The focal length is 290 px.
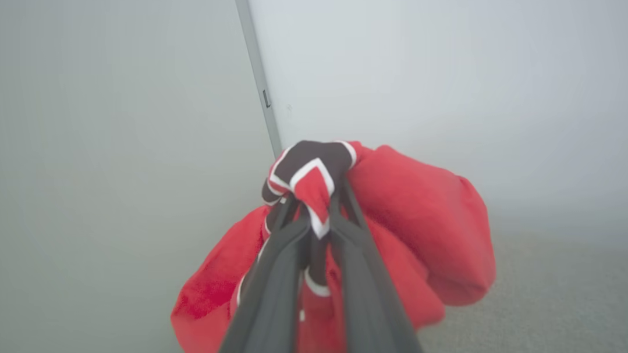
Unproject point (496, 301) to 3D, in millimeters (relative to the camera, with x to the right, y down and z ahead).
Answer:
(201, 138, 303)

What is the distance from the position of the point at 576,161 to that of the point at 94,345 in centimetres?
66.0

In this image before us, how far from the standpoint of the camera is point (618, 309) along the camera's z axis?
0.899 ft

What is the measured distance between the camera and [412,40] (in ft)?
1.310

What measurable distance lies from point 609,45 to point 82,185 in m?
0.619

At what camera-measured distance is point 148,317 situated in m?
0.378

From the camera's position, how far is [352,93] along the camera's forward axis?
0.487 metres

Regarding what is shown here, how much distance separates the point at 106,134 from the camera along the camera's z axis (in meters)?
0.314

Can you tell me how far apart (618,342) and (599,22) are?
350 millimetres

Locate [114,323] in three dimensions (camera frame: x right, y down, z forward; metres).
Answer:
(-0.229, 0.169, 0.339)

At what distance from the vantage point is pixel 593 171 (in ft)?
1.238

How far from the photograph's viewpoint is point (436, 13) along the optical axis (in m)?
0.367

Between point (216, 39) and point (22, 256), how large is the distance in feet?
1.096

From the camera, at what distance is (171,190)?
38.3 cm

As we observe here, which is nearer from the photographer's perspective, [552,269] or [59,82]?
[59,82]

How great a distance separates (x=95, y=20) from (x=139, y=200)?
0.204 m

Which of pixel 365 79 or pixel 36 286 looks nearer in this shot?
pixel 36 286

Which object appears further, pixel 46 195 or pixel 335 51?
pixel 335 51

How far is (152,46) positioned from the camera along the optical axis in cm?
33.9

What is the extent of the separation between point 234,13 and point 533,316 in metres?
0.554

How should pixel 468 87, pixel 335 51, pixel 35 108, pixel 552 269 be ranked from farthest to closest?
pixel 335 51 → pixel 468 87 → pixel 552 269 → pixel 35 108

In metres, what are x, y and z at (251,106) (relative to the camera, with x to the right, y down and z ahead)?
(-0.110, -0.123, 0.505)

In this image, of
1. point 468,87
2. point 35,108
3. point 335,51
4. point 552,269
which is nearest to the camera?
point 35,108
